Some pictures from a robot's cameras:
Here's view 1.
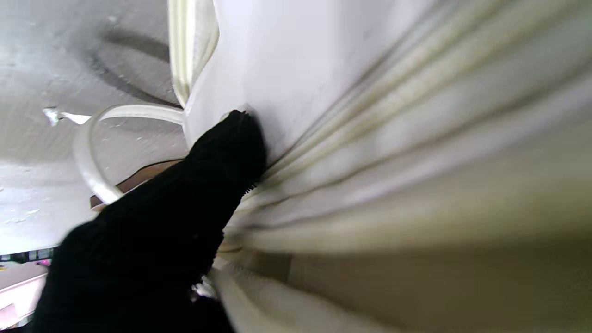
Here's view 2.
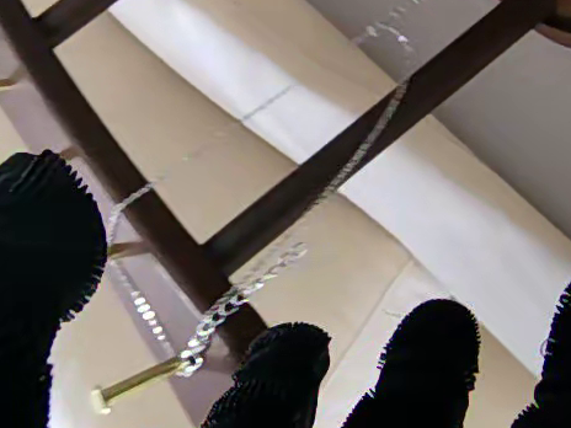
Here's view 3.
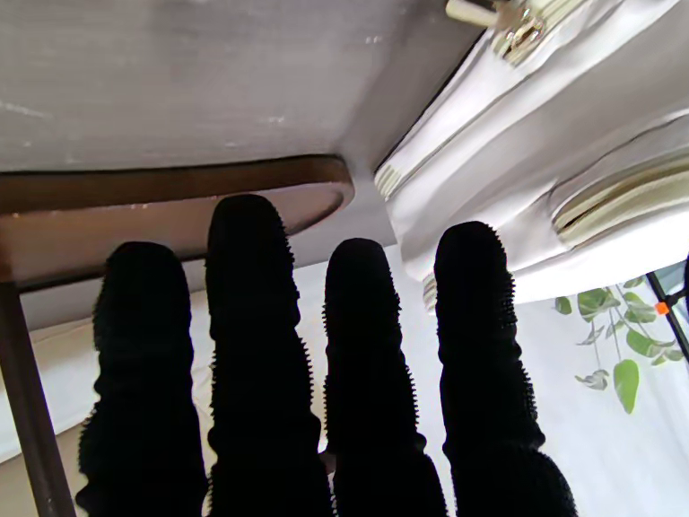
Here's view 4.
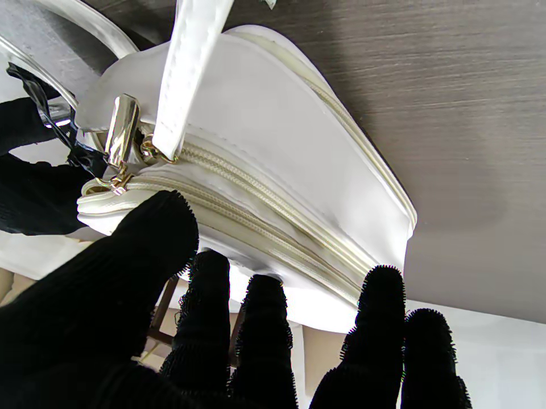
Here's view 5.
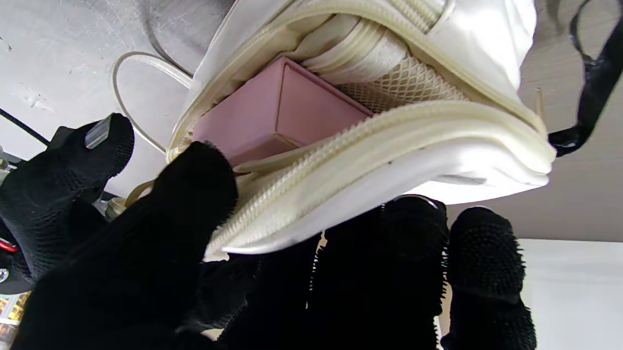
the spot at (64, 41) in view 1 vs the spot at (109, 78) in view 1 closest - The spot at (64, 41) in view 1
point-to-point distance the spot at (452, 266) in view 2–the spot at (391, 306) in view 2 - 4 cm
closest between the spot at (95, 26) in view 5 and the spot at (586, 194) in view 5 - The spot at (95, 26) in view 5
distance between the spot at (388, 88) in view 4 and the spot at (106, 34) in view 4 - 16 cm
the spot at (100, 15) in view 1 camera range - 10 cm
